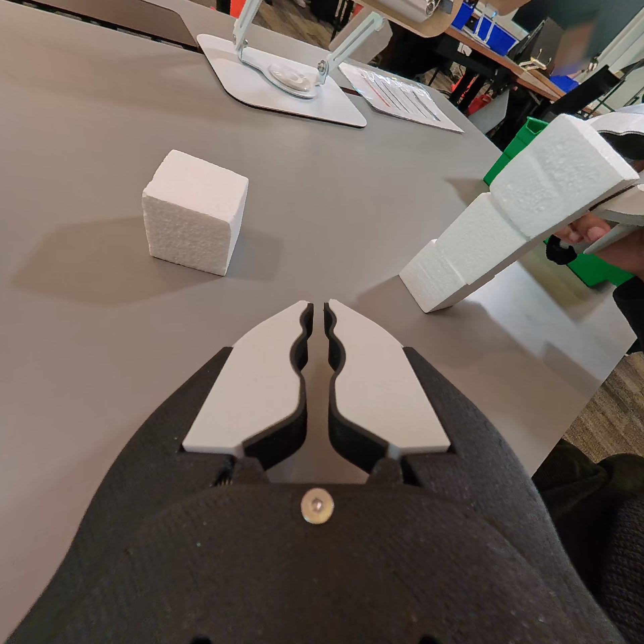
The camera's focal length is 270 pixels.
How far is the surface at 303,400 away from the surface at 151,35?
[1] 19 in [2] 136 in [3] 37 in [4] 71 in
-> [1] 19 in
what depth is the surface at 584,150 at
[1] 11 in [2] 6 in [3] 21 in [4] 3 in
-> [2] 6 in
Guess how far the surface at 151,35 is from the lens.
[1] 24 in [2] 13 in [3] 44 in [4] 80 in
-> [2] 13 in
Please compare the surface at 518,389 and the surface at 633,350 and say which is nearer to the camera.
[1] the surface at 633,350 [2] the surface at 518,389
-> [2] the surface at 518,389
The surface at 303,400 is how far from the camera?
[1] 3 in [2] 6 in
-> [1] 3 in
